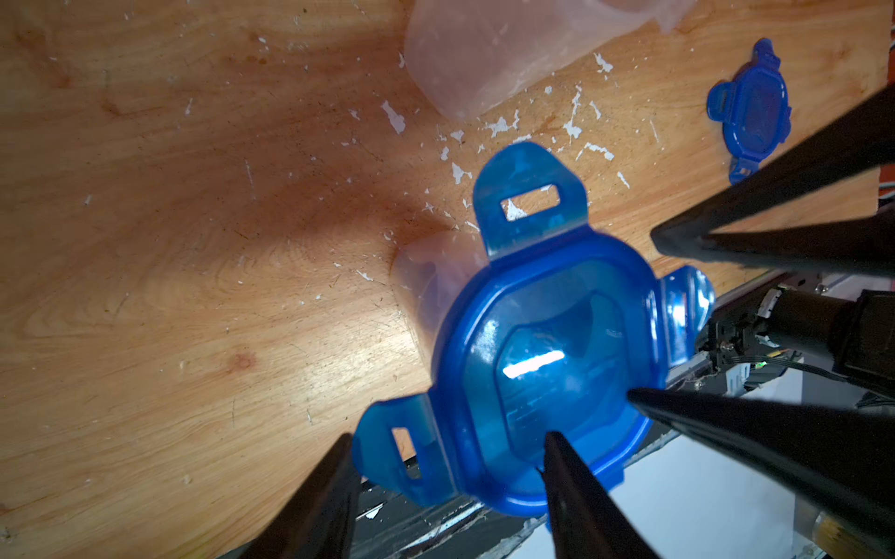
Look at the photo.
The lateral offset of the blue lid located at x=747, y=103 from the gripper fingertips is 28.4 centimetres right.
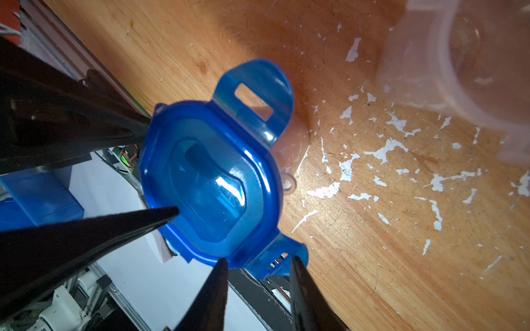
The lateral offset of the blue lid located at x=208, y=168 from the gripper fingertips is 2.7 centimetres left.
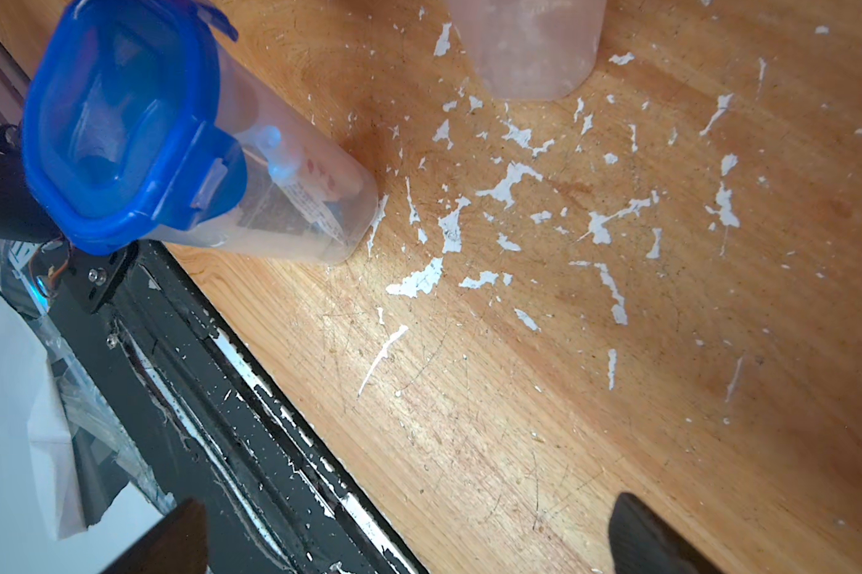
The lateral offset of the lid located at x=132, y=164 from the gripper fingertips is 8.9 centimetres left.
